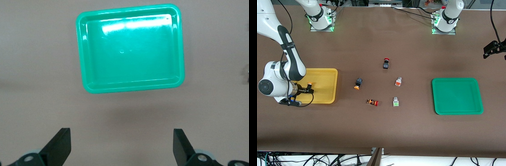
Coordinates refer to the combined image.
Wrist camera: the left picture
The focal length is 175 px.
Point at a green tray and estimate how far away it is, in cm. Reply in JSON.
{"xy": [132, 47], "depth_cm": 58.0}
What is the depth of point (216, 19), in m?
0.561
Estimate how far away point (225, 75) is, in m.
0.578
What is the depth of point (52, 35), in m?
0.586
